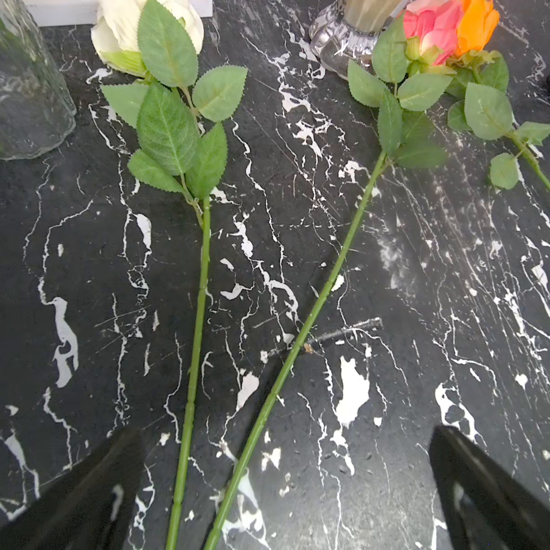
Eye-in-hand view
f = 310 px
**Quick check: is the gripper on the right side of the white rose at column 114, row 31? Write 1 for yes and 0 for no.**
1

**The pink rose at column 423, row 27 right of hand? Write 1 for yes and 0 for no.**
1

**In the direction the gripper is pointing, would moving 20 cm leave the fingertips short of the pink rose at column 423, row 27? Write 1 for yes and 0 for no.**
1

